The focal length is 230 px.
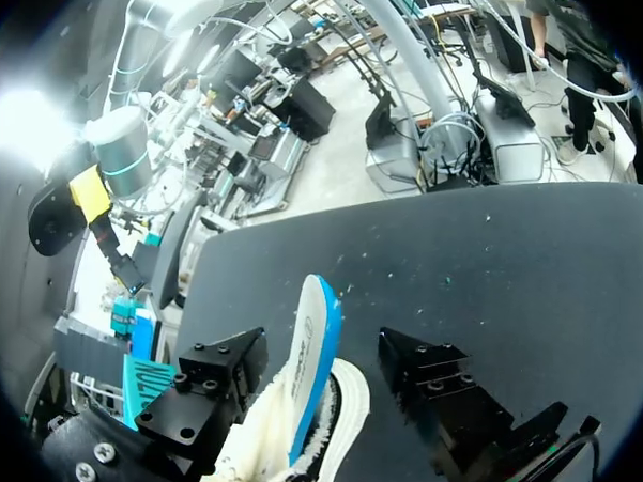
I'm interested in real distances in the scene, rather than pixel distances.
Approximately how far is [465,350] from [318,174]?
1750mm

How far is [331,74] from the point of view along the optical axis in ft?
9.78

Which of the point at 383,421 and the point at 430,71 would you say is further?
the point at 430,71

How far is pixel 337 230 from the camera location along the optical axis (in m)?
0.27

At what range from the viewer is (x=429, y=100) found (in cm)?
69.3

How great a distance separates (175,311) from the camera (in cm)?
112.2

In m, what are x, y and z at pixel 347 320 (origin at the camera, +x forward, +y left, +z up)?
(0.206, -0.025, -0.075)

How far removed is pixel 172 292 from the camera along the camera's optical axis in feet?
3.30

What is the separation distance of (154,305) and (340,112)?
237.4 centimetres

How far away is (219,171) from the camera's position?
3.27 meters

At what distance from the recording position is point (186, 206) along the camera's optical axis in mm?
1300

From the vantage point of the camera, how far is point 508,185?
148mm

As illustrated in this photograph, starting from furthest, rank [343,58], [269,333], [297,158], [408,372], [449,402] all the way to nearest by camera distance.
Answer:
[343,58] → [297,158] → [269,333] → [408,372] → [449,402]

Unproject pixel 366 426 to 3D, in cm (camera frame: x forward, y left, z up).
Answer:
(14.2, -3.9, -15.8)

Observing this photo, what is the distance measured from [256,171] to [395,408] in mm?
2388

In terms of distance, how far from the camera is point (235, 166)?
2.24 meters

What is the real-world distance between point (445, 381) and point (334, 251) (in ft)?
0.66

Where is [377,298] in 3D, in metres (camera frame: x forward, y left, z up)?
(0.196, -0.050, -0.052)

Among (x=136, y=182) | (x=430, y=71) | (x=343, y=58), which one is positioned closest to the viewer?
(x=136, y=182)

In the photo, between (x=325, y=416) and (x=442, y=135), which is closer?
(x=325, y=416)

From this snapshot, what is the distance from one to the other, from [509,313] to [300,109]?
212.0 cm

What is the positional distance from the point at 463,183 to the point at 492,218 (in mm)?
825

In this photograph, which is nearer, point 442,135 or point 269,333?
point 269,333
